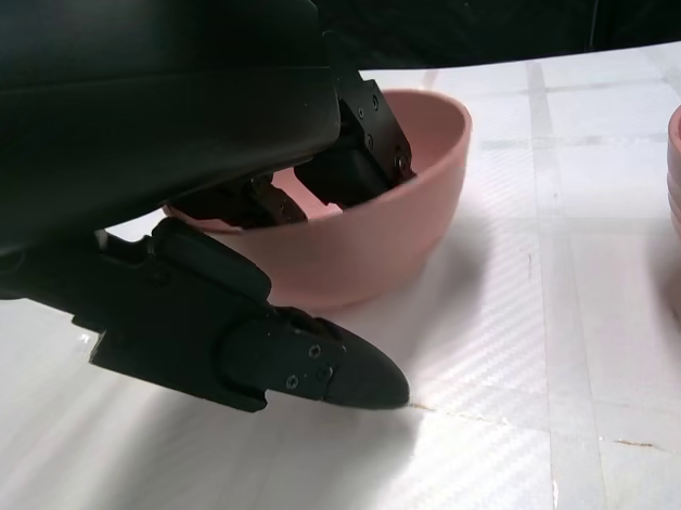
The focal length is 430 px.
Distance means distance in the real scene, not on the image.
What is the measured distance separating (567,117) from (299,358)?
275 mm

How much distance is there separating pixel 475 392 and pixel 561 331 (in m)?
0.040

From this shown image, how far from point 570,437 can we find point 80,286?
12.7cm

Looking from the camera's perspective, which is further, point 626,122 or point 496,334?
point 626,122

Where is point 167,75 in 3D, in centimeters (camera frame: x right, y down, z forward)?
(-2.5, -2.6, 6.3)

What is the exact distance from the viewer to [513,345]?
0.482ft

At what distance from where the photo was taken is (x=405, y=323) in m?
0.167

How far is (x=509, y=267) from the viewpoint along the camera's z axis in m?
0.179

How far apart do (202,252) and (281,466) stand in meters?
0.079

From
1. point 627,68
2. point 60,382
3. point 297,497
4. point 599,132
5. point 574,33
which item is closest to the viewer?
point 297,497

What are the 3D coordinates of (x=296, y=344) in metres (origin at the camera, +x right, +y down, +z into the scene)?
(-0.010, 0.020, 0.096)

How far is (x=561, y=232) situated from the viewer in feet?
0.624

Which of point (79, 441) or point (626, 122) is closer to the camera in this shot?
point (79, 441)

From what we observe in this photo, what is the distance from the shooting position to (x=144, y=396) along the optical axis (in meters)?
0.165

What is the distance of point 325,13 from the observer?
2.326 ft

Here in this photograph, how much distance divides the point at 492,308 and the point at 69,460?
0.525ft

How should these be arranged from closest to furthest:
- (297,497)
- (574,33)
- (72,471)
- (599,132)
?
1. (297,497)
2. (72,471)
3. (599,132)
4. (574,33)

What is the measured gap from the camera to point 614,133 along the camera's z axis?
0.834ft

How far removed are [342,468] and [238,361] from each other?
59 millimetres

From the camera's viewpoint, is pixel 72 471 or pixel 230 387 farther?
pixel 72 471

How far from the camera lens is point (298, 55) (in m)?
0.081

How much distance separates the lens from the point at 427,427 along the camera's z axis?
0.427ft

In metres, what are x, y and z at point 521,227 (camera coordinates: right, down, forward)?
(0.085, -0.013, 0.199)
